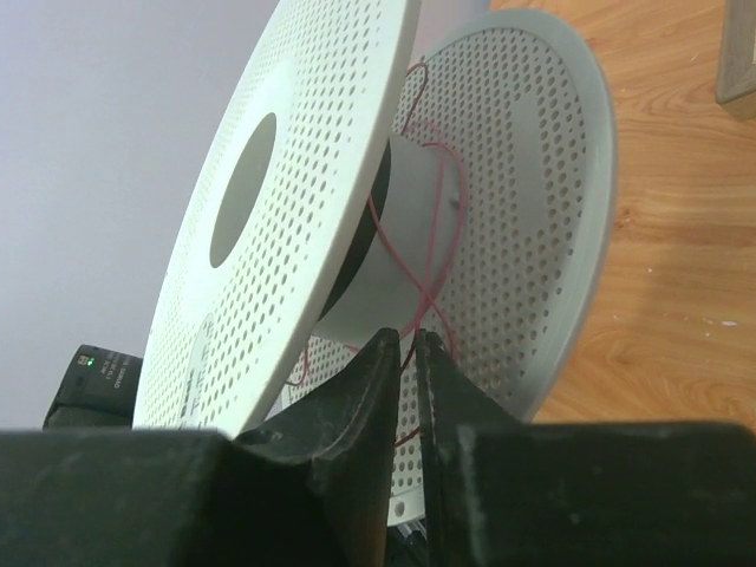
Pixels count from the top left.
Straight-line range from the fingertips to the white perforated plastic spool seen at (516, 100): 8.3cm.
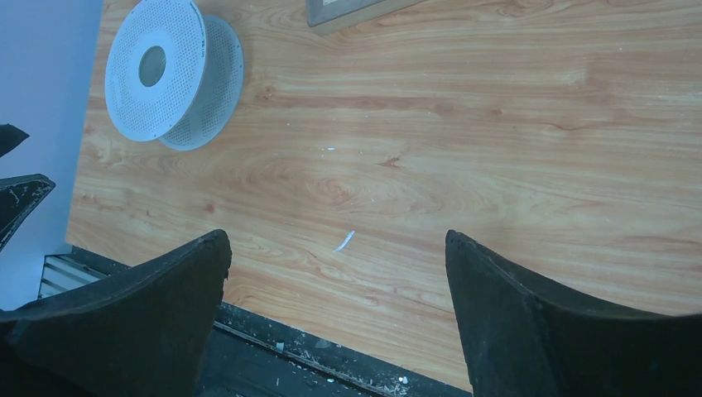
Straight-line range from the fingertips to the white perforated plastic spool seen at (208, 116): 40.4cm.
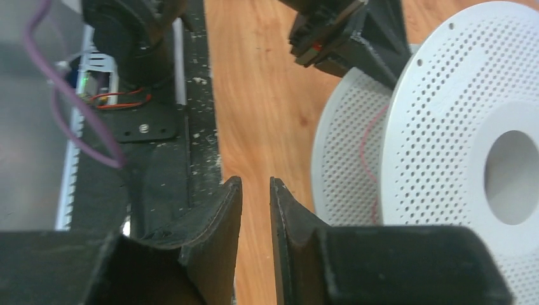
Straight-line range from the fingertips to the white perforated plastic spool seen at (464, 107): 11.5cm.
